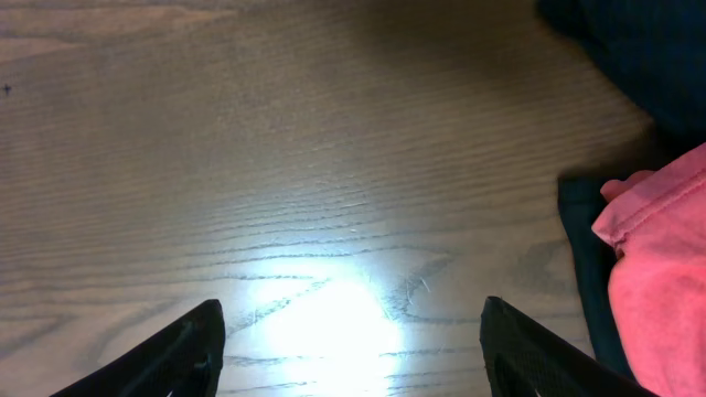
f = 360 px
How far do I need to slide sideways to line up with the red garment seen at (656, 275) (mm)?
right: 187 millimeters
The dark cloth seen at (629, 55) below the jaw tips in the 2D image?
no
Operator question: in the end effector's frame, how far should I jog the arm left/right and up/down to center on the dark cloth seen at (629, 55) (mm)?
right: 164 millimeters / up: 60 millimeters
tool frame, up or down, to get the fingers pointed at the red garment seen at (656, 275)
down
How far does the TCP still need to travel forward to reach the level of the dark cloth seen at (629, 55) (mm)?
around 154 millimeters
